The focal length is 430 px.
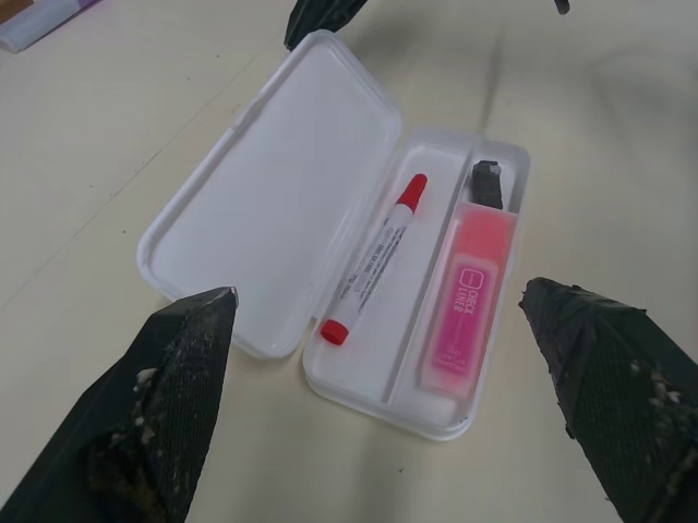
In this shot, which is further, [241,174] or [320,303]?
[320,303]

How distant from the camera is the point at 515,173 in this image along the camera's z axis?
294 mm

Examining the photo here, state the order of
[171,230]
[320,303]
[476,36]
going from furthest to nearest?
[476,36] → [320,303] → [171,230]

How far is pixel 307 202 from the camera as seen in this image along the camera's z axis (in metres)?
0.23

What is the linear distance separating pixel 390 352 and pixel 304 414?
54 millimetres

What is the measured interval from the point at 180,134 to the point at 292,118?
13.1 centimetres

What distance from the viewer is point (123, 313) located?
23.8 centimetres

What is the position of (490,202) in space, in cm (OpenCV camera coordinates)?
(9.1, -3.9, 27.3)

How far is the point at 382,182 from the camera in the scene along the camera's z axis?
282 millimetres

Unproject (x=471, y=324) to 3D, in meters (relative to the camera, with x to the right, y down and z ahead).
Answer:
(0.064, 0.032, 0.222)

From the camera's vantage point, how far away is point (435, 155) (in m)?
0.30

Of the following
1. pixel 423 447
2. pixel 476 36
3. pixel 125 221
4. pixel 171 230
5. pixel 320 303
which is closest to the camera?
pixel 171 230

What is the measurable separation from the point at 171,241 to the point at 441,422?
14.9 cm

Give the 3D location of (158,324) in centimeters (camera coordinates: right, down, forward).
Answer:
(-3.3, 1.1, 7.6)

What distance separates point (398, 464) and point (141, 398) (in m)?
0.16

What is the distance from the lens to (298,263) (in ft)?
0.74

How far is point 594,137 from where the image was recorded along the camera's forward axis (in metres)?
0.32

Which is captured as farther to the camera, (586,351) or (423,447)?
(423,447)

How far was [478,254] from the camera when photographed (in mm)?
243

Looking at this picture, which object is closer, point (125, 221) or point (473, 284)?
point (473, 284)

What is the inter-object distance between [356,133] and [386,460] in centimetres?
18.9

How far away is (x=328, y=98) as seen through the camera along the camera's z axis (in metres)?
0.25

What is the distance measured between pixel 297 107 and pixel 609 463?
0.703 feet
